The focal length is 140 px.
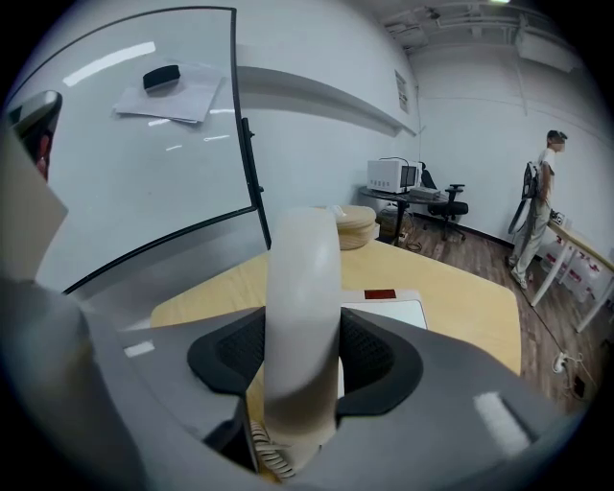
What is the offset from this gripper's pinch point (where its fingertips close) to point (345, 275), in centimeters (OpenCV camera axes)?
(8.9, 1.9, 19.4)

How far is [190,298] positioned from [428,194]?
1343mm

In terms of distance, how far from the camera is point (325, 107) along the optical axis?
0.856m

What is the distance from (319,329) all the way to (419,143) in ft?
9.725

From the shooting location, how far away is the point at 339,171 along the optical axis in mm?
1119

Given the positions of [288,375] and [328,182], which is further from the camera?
[328,182]

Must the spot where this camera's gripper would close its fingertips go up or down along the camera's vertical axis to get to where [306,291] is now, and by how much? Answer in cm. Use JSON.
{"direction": "up", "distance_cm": 2.4}

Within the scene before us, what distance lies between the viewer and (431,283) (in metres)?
0.238

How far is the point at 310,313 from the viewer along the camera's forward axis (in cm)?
7.9

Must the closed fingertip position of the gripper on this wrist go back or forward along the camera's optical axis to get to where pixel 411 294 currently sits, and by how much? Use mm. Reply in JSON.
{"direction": "forward", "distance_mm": 49}

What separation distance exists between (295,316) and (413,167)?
4.492 feet

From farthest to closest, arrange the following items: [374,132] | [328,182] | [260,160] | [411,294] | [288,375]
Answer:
[374,132] → [328,182] → [260,160] → [411,294] → [288,375]

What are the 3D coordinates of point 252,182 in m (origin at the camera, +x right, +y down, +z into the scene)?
(-0.196, -0.213, 0.482)

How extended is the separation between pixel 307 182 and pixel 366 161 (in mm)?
759

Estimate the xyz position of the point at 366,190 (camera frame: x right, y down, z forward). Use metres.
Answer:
(0.496, -0.430, 1.125)

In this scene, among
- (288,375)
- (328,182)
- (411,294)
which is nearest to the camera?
(288,375)

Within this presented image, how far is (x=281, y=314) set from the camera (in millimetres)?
79

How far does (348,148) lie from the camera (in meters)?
1.104

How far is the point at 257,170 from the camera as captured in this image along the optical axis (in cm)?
75.8

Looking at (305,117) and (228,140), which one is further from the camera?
(305,117)

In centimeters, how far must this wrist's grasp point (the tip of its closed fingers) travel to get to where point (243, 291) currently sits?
23.4

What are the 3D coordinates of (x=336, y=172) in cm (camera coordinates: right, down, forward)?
(23.4, -56.8, 110.3)

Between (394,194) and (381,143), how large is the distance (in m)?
0.886

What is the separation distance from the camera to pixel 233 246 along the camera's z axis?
77.3cm

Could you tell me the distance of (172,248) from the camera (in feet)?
1.874

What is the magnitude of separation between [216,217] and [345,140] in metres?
1.176
